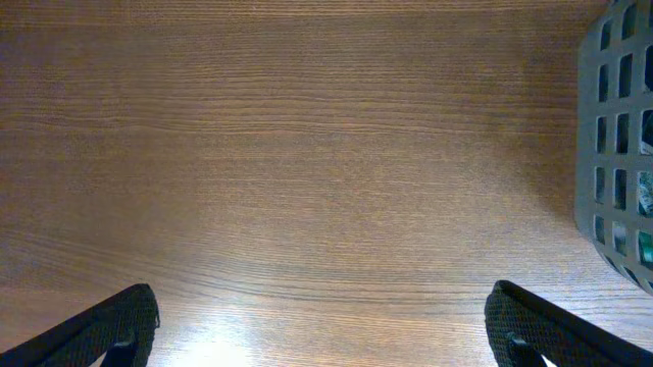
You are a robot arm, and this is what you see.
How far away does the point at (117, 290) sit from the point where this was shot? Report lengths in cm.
about 35.3 cm
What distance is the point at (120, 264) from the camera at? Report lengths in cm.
about 34.9 cm
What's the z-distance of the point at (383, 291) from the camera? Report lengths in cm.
about 31.6 cm
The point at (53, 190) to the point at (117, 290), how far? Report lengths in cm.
about 12.7 cm
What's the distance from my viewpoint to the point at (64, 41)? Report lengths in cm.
about 33.1 cm
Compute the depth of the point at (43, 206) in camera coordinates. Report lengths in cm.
about 35.4 cm
